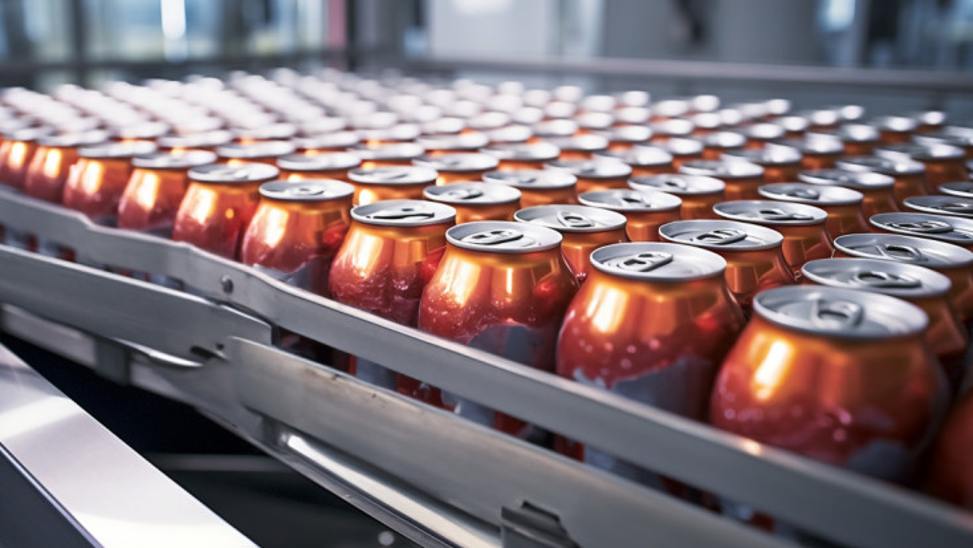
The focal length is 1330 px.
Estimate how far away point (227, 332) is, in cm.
54.8
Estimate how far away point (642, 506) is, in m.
0.386
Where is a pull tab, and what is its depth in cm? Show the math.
Location: (886, 280)
Edge pixels: (853, 277), (921, 284)
Size in pixels = √((921 − 853)² + (284 − 277)²) = 68 px
Physical size ≈ 2.3 cm
Depth = focal length × physical size ÷ size in pixels = 1330 × 2.3 ÷ 68 = 45.0 cm
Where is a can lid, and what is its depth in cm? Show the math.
Location: (839, 312)
Edge pixels: (754, 303), (927, 321)
Size in pixels = √((927 − 754)² + (321 − 303)²) = 174 px
Physical size ≈ 5.2 cm
Depth = focal length × physical size ÷ size in pixels = 1330 × 5.2 ÷ 174 = 39.7 cm
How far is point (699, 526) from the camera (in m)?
0.374
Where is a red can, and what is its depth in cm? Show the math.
Location: (833, 380)
Edge pixels: (727, 356), (947, 404)
Size in pixels = √((947 − 727)² + (404 − 356)²) = 225 px
Physical size ≈ 6.5 cm
Depth = focal length × physical size ÷ size in pixels = 1330 × 6.5 ÷ 225 = 38.4 cm
